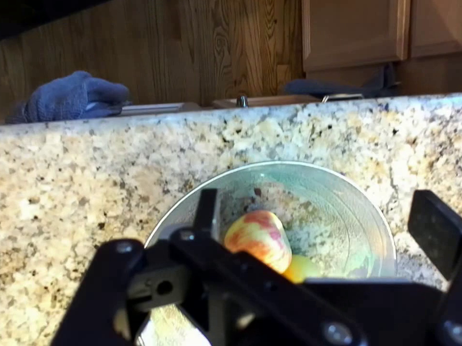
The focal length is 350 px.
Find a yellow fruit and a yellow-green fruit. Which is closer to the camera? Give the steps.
Yellow fruit: at (255, 236), depth ≈ 38.5 cm
Yellow-green fruit: at (302, 269), depth ≈ 42.9 cm
Comparison: 38.5 < 42.9
Closer to the camera: yellow fruit
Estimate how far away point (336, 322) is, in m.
0.072
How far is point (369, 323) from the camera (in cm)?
8.2
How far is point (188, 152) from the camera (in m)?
0.431
